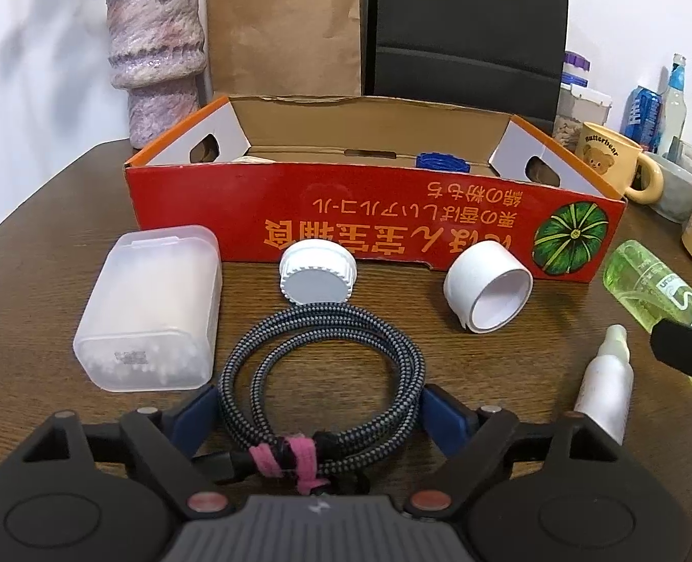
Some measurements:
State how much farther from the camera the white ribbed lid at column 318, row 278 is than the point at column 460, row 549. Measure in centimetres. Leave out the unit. 14.4
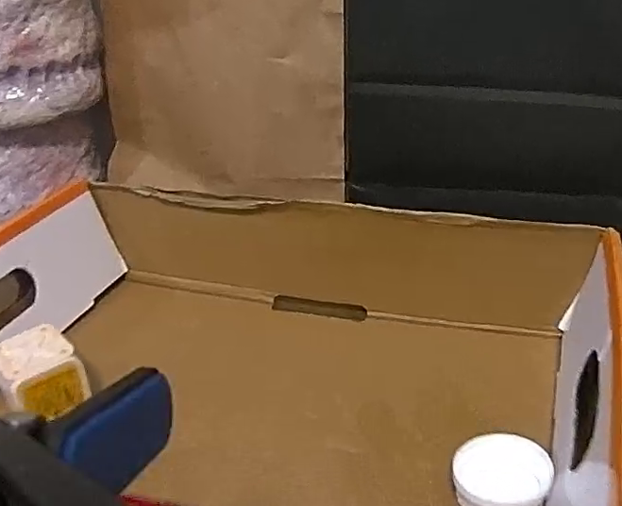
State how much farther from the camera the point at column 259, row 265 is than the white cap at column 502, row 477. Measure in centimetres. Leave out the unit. 16.1
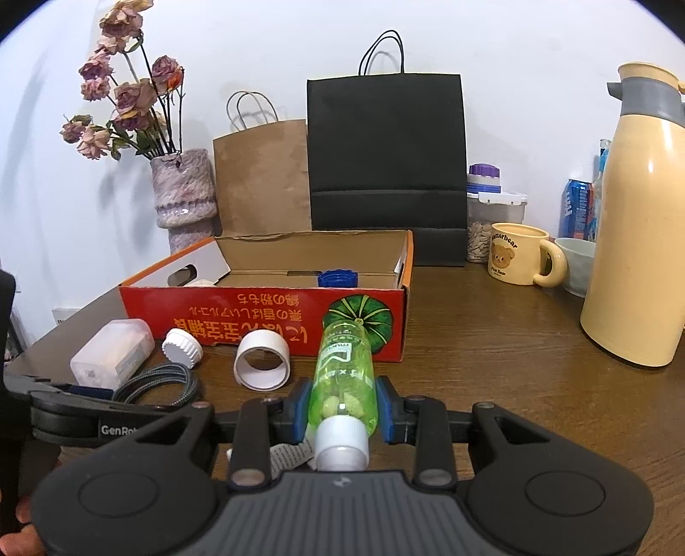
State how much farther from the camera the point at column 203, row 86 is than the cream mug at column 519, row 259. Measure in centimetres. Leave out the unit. 11.6
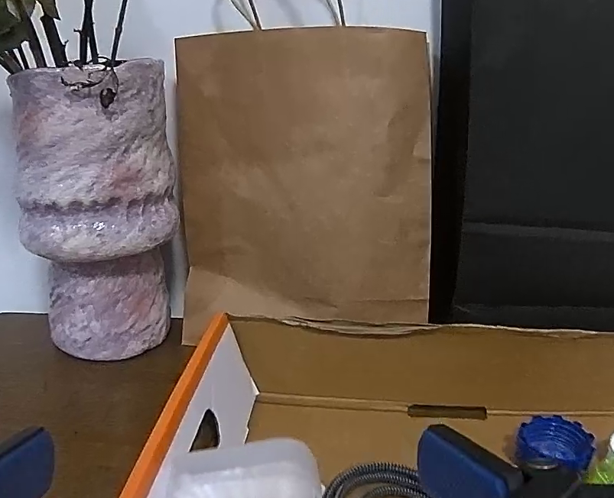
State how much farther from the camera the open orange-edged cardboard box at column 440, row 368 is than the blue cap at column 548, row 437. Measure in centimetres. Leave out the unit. 5.4
